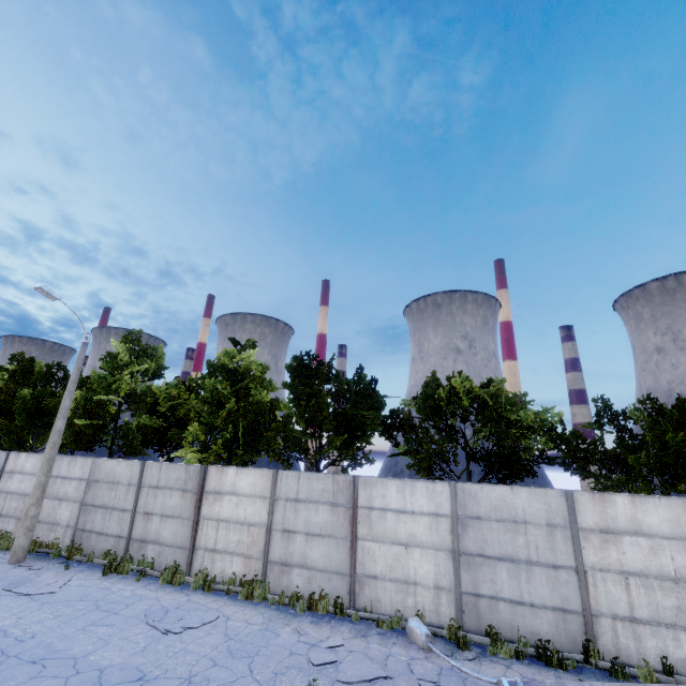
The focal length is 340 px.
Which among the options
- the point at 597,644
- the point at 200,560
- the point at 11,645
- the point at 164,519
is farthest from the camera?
the point at 164,519

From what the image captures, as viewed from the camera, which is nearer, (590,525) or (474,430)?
(590,525)

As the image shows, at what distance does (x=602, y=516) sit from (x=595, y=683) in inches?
143

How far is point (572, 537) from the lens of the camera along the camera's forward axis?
29.6ft

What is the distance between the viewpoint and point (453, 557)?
9680 millimetres

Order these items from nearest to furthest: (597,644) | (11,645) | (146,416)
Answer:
(11,645), (597,644), (146,416)

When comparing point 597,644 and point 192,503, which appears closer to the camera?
point 597,644

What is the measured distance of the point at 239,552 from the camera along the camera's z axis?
1177 cm

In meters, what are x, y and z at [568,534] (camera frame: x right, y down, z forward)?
(5.98, 5.07, 9.09)

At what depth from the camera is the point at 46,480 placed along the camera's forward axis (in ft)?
44.3

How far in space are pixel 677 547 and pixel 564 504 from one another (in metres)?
2.41

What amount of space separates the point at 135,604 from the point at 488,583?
992 cm

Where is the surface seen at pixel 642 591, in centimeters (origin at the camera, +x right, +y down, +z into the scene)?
(724, 600, 829)

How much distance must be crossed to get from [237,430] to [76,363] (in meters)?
7.52

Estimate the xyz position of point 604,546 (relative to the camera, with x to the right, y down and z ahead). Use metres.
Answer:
(6.68, 5.20, 8.78)

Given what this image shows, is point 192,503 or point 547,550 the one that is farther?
point 192,503

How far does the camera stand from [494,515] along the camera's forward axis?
32.0 feet

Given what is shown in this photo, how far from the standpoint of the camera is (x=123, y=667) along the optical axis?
6934mm

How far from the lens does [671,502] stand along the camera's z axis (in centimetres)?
864

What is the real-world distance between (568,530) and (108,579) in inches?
567

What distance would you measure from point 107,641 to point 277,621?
3923 mm

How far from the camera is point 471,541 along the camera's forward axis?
9727 mm

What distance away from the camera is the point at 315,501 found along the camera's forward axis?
11508 millimetres
